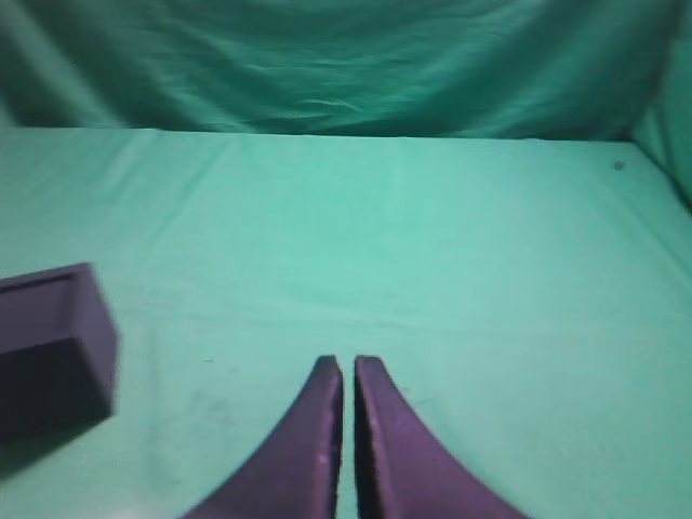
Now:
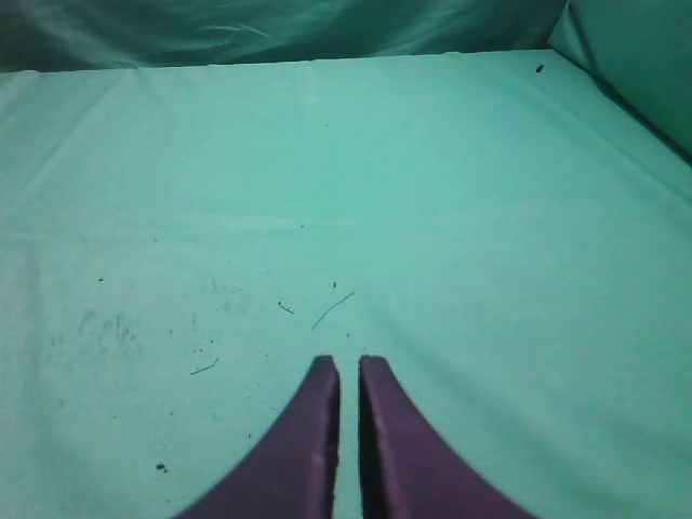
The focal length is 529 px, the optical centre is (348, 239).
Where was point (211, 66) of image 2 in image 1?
[306, 136]
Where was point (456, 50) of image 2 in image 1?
[538, 136]
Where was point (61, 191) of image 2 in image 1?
[176, 264]
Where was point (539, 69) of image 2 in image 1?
[619, 167]
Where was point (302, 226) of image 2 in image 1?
[379, 326]
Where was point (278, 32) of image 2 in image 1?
[370, 108]
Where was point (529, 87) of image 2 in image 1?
[607, 187]
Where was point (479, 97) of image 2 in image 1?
[556, 196]
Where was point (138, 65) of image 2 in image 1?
[243, 130]
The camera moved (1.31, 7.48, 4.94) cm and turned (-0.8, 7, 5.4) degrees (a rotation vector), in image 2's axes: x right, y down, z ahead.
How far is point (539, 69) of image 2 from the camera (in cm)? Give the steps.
In image 1: (619, 167)
Lens distortion: small
Without the rotation = (619, 167) rotated by (0.8, -7, -5.4) degrees = (535, 142)
Disparity in y = 142 − 69 = 73 px
Pixels from centre = 142 − 239 = -97 px
Depth = (focal length × move down − pixels from centre × move ahead) ÷ disparity = (529 × 7.48 − (-97) × 4.94) ÷ 73 = (3956.92 − (-479.18)) ÷ 73 = 4436.1 ÷ 73 = 60.8 cm
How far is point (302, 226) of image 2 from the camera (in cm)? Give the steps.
In image 1: (379, 326)
Lens distortion: small
Without the rotation = (379, 326) rotated by (0.8, -7, -5.4) degrees = (322, 318)
Disparity in y = 318 − 226 = 92 px
Pixels from centre = 318 − 239 = 79 px
Depth = (focal length × move down − pixels from centre × move ahead) ÷ disparity = (529 × 7.48 − 79 × 4.94) ÷ 92 = (3956.92 − 390.26) ÷ 92 = 3566.66 ÷ 92 = 38.8 cm
